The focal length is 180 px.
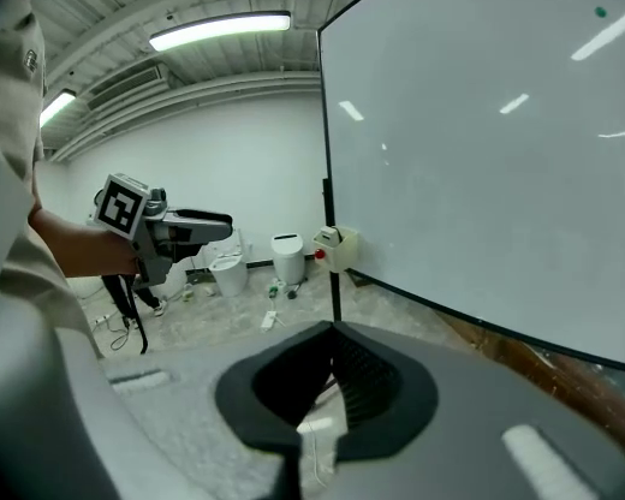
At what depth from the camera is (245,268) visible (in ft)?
7.615

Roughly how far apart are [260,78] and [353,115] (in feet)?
7.370

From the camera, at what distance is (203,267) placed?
2.584 m

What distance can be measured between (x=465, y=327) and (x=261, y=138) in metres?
3.075

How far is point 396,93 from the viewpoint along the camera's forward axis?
0.977 feet

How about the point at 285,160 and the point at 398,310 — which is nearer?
the point at 398,310

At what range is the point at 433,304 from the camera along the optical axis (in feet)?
1.283

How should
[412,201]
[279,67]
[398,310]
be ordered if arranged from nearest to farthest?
[412,201] → [398,310] → [279,67]

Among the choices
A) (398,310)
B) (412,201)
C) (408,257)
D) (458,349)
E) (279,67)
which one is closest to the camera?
(412,201)

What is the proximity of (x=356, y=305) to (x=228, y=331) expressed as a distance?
1.198 meters

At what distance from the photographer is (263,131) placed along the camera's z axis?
87.07 inches

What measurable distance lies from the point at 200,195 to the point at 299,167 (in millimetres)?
1500

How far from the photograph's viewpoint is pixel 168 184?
2.250 m

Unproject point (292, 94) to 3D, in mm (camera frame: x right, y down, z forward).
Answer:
(-344, -2215, 2078)

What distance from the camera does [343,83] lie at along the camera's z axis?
1.317ft

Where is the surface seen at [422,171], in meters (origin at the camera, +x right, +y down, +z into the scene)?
(0.232, -0.166, 0.321)

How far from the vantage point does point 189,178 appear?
2.272 meters

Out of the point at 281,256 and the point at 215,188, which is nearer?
the point at 281,256

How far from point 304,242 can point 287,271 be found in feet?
2.459

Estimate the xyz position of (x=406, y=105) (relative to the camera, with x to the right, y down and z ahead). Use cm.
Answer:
(20.0, -31.5, 29.0)

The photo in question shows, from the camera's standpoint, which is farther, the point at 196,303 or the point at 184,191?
the point at 184,191

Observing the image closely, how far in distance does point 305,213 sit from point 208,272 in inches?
67.03

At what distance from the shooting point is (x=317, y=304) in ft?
5.886
